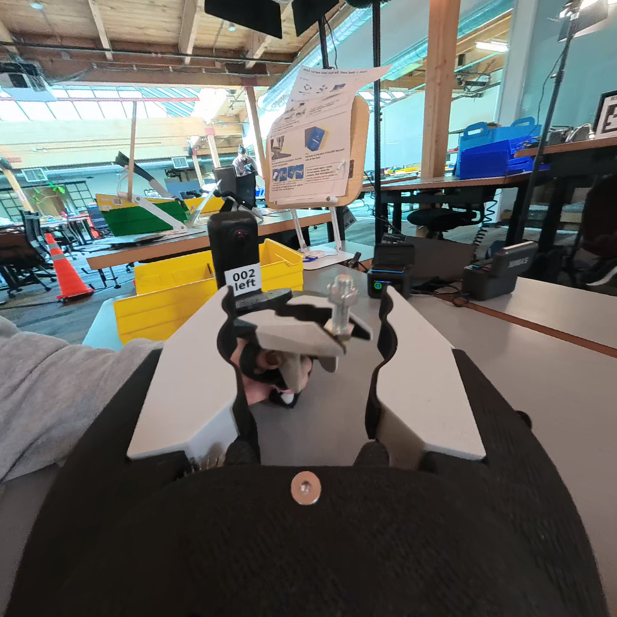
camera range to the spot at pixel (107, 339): 47 cm
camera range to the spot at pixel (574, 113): 259 cm
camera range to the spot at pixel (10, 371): 24 cm
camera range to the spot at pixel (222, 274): 25 cm
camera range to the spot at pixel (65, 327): 224 cm
